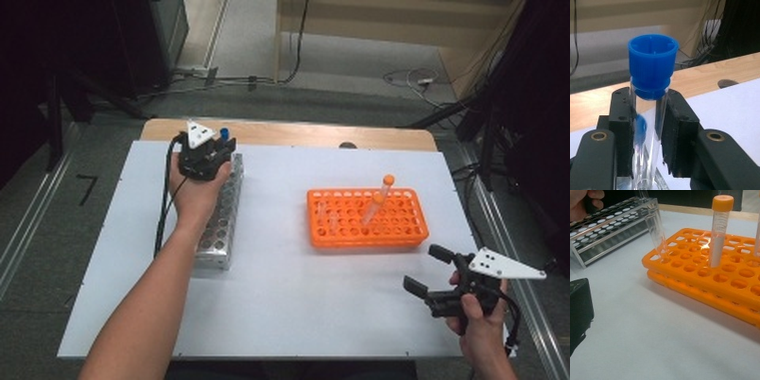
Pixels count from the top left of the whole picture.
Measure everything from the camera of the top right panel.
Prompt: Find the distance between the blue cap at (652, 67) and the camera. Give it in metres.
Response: 0.074 m

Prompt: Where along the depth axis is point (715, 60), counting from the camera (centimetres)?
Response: 155.2 cm

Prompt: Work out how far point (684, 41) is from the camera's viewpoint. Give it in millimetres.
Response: 1945 mm

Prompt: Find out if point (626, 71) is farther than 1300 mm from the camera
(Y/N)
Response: Y

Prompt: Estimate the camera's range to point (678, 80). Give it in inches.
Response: 16.6 in

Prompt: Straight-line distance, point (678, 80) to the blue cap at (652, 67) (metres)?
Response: 0.349 m

